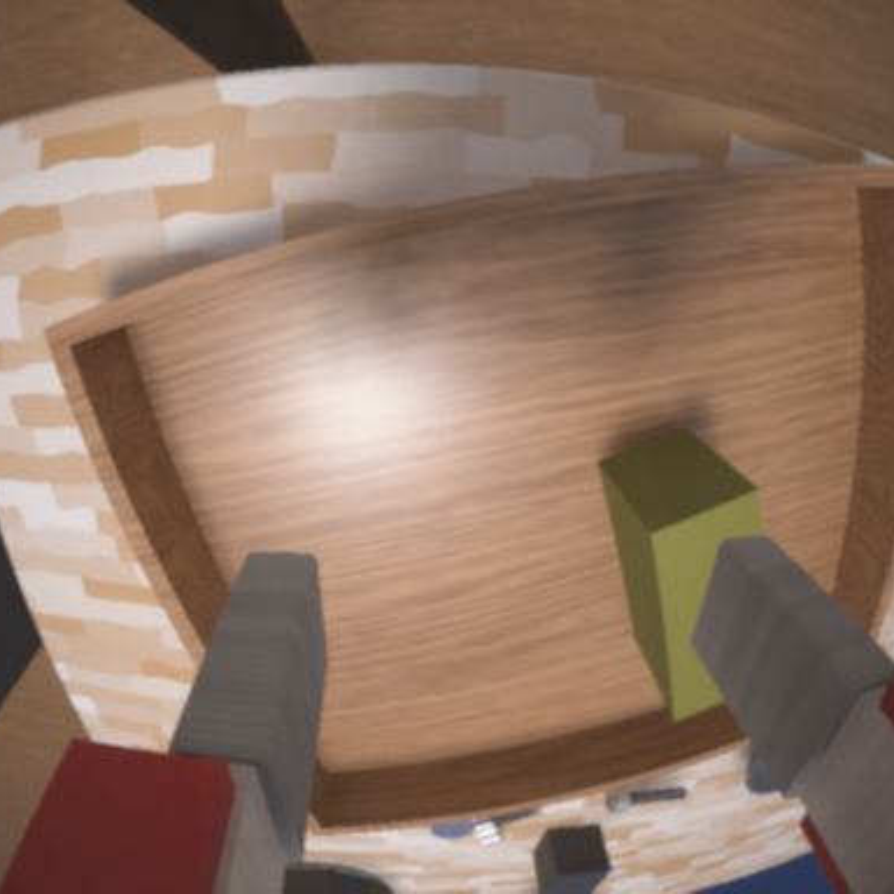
**Q: how far are the fingertips from the block at (571, 860) in centimeters? Answer in a sentence.**
Right now, the block at (571, 860) is 25.9 cm from the gripper tips.

**What's the camera depth reading for the surface at (112, 282) in centimeters? Answer in a sentence.**
The depth at the surface at (112, 282) is 14.4 cm.

**I'm aiming for the bolt at (641, 797): left or right from here? Answer in a sentence.**
To line up with the bolt at (641, 797), the gripper must shift right.

**The bolt at (494, 825): how far in front of the fingers, along the direction the hand points in centimeters? Answer in a sentence.**
Counting only the direction the gripper points, the bolt at (494, 825) is ahead of the jaw tips by 7.7 cm.

**For the gripper to line up with the coin, what vertical move in the tool frame is needed in centimeters? Answer in a sentence.**
In the wrist view, the vertical jog that puts the tool tip in line with the coin is 22.7 cm down.

